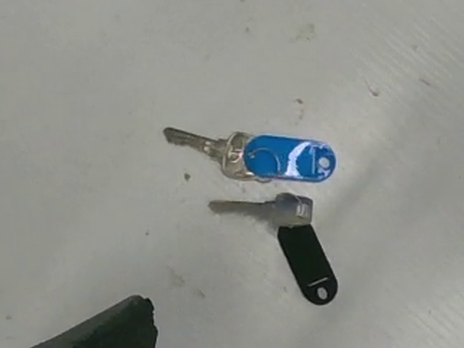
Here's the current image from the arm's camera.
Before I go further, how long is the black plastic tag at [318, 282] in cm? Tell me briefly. 4.3 cm or so.
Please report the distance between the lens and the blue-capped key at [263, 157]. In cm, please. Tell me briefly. Close to 29.5 cm.
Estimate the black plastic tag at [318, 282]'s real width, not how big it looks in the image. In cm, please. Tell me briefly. Something like 1.9 cm.
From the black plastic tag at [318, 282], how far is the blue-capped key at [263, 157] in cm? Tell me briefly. roughly 7.1 cm
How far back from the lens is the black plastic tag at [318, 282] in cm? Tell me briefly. Looks like 29.7 cm.
